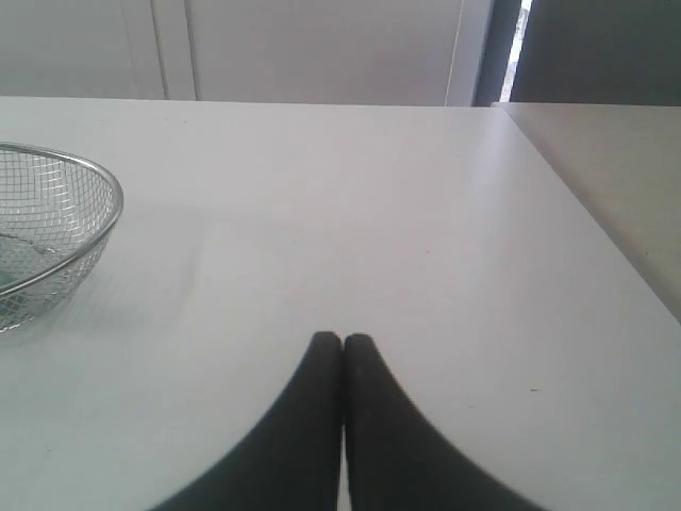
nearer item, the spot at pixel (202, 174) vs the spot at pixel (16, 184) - The spot at pixel (16, 184).
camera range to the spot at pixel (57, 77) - 1.079m.
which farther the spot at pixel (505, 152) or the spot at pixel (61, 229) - The spot at pixel (505, 152).
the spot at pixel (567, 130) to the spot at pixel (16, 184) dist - 0.630m.
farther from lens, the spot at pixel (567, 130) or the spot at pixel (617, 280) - The spot at pixel (567, 130).
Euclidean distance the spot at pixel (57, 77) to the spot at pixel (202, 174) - 0.730m.
